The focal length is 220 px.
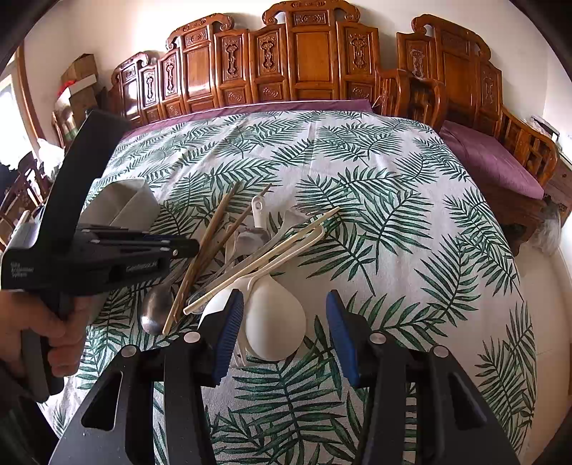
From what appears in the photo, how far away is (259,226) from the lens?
9.40 inches

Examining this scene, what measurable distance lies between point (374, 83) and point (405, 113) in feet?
1.813

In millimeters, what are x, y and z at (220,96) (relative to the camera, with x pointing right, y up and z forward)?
(-387, 867, 1072)

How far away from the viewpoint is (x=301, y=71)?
89.9 cm

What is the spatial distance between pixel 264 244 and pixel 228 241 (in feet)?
0.135

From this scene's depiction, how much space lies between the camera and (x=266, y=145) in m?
0.379

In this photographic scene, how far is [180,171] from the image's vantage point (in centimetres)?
35.5

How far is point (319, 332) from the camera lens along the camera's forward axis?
15.9 cm

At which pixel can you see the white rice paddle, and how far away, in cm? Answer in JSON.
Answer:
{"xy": [275, 318], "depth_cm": 14.9}

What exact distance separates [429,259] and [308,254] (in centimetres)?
12.7

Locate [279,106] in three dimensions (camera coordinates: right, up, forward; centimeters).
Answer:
(-2.8, 65.7, 92.5)

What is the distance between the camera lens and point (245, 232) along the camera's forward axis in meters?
0.234

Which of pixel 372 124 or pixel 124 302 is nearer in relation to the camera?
pixel 124 302

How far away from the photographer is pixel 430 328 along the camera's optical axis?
5.69 inches

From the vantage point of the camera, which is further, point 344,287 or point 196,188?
point 196,188

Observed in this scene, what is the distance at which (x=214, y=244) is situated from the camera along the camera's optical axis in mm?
230

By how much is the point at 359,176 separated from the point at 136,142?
73.4 cm
